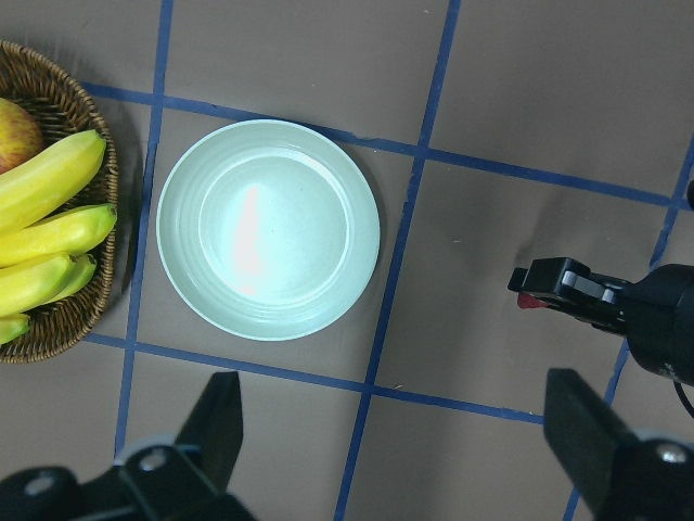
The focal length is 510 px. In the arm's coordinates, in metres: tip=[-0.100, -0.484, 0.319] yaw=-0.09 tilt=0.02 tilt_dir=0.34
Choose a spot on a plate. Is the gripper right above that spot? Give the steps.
Plate: at (268, 230)
Spot straight below the gripper: (371, 235)
Offset right in the image ≈ -0.094 m
Offset up in the image ≈ 0.005 m
Image right, in the arm's axes = (cos(yaw), sin(yaw)) = (cos(-0.09), sin(-0.09)) = (0.996, -0.090)
Image up, in the arm's axes = (-sin(yaw), cos(yaw)) = (0.090, 0.996)
Move = offset right × image right + offset up × image up = -0.094 × (0.996, -0.090) + 0.005 × (0.090, 0.996) = (-0.093, 0.013) m
Goal = tip + move = (-0.100, -0.484) + (-0.093, 0.013) = (-0.193, -0.471) m
Distance to move = √((-0.093)² + 0.013²) = 0.094 m
Lined up (within 0.02 m)? 0.094 ≥ 0.02, so no
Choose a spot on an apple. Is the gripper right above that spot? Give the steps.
Apple: at (20, 130)
Spot straight below the gripper: (371, 235)
Offset right in the image ≈ -0.278 m
Offset up in the image ≈ 0.094 m
Image right, in the arm's axes = (cos(yaw), sin(yaw)) = (cos(-0.09), sin(-0.09)) = (0.996, -0.090)
Image up, in the arm's axes = (-sin(yaw), cos(yaw)) = (0.090, 0.996)
Move = offset right × image right + offset up × image up = -0.278 × (0.996, -0.090) + 0.094 × (0.090, 0.996) = (-0.268, 0.119) m
Goal = tip + move = (-0.100, -0.484) + (-0.268, 0.119) = (-0.368, -0.365) m
Distance to move = √((-0.268)² + 0.119²) = 0.293 m
Lined up (within 0.02 m)? 0.293 ≥ 0.02, so no
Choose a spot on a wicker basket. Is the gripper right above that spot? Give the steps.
Wicker basket: at (33, 80)
Spot straight below the gripper: (371, 235)
Offset right in the image ≈ -0.285 m
Offset up in the image ≈ 0.137 m
Image right, in the arm's axes = (cos(yaw), sin(yaw)) = (cos(-0.09), sin(-0.09)) = (0.996, -0.090)
Image up, in the arm's axes = (-sin(yaw), cos(yaw)) = (0.090, 0.996)
Move = offset right × image right + offset up × image up = -0.285 × (0.996, -0.090) + 0.137 × (0.090, 0.996) = (-0.272, 0.162) m
Goal = tip + move = (-0.100, -0.484) + (-0.272, 0.162) = (-0.372, -0.322) m
Distance to move = √((-0.272)² + 0.162²) = 0.317 m
Lined up (within 0.02 m)? 0.317 ≥ 0.02, so no
